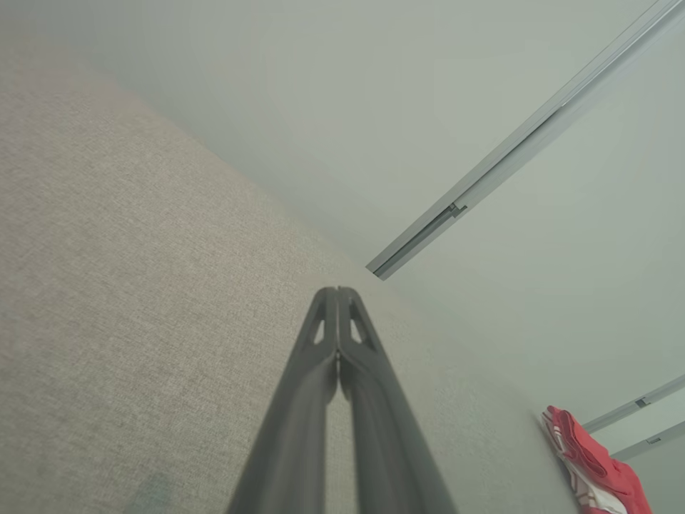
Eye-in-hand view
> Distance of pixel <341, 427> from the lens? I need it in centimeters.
23.6 cm.
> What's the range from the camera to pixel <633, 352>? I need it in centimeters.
97.5 cm.
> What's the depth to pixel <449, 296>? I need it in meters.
0.881 m.
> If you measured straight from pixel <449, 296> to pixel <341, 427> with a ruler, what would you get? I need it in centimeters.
70.0 cm.
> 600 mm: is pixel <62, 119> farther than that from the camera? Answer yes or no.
No.
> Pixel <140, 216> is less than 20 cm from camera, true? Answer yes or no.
No.
